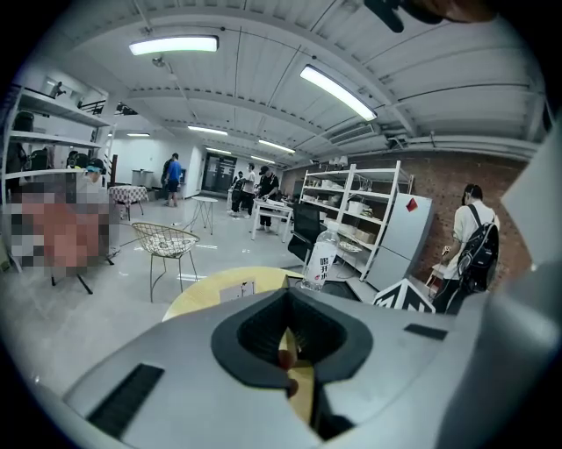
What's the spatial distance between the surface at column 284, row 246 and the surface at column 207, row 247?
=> 5 ft
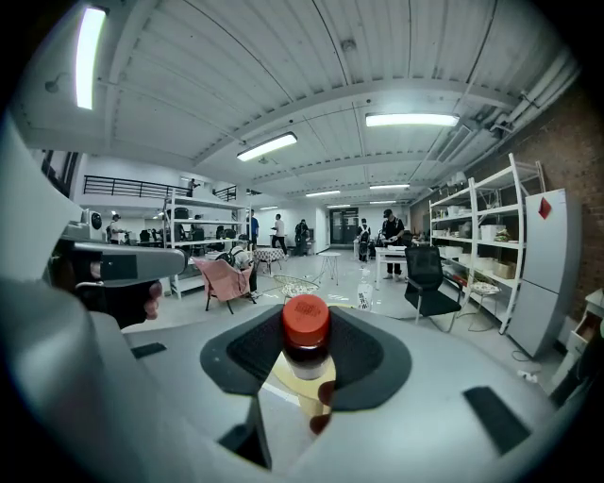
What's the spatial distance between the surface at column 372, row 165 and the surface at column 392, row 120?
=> 7 ft
